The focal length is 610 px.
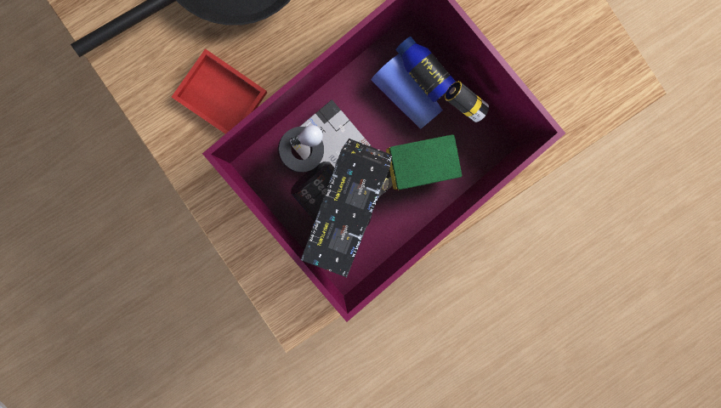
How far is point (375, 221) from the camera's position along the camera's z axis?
3.289 ft

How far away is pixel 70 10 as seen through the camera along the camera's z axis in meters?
0.98

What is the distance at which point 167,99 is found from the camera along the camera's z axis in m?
0.99

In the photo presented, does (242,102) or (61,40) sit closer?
(242,102)

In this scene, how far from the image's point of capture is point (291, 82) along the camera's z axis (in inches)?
32.65

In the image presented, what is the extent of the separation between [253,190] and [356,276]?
0.22 m

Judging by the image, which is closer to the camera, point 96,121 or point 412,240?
point 412,240

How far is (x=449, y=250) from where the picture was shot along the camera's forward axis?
172.2cm

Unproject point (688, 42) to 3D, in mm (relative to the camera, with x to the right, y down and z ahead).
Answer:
(945, -467, 1766)

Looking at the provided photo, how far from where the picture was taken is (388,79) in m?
0.95

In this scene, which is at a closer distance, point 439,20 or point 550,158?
point 439,20

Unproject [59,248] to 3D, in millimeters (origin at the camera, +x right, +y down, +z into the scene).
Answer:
(-817, 121, 1660)

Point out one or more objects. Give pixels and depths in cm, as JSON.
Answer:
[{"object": "sponge", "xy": [424, 162], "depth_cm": 92.8}, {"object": "tray", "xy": [218, 93], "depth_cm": 98.9}, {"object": "box", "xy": [347, 206], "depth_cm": 78.7}, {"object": "cup", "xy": [405, 92], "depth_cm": 94.7}]

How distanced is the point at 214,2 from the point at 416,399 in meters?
1.20

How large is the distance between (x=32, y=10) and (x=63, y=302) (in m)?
0.80

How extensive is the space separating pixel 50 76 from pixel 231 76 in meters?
0.93

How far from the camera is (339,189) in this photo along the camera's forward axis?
78.2 centimetres

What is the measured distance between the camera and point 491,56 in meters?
0.86
